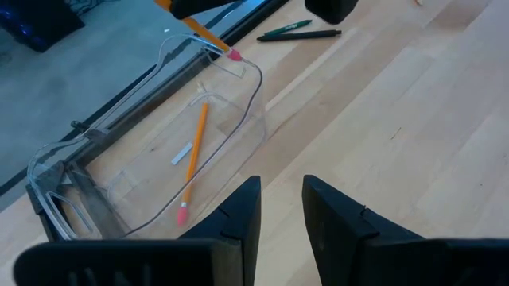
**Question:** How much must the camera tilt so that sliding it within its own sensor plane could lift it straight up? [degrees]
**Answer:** 58°

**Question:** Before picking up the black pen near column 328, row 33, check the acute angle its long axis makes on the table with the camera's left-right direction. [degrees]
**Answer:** 9°

